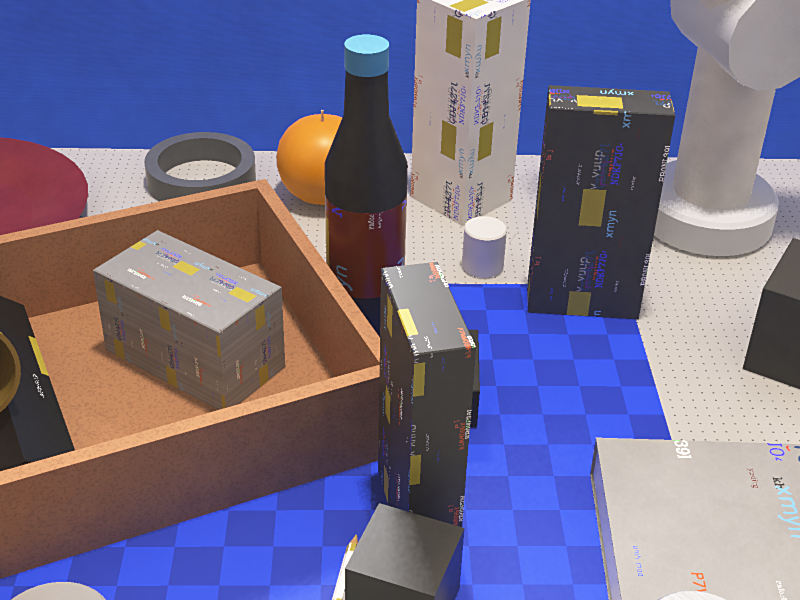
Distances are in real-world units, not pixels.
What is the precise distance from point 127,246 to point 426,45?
0.295 metres

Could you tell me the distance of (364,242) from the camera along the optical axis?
0.857m

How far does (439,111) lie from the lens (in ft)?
3.292

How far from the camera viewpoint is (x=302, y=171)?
3.346 ft

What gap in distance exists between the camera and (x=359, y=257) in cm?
86.5

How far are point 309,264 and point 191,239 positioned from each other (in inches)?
5.12

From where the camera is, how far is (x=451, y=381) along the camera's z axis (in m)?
0.651

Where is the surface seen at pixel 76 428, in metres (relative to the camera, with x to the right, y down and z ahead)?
(-0.224, 0.089, 0.821)

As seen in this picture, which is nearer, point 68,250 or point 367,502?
point 367,502

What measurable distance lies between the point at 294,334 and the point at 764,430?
353 millimetres

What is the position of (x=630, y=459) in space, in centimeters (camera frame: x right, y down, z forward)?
(14.9, 10.3, 76.5)

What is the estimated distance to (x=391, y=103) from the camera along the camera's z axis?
1.221 meters

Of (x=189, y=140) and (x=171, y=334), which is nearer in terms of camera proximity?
(x=171, y=334)

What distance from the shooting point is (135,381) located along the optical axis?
86.2 centimetres

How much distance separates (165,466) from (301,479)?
3.92 inches

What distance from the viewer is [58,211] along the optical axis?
3.360 ft

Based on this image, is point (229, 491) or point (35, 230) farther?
point (35, 230)
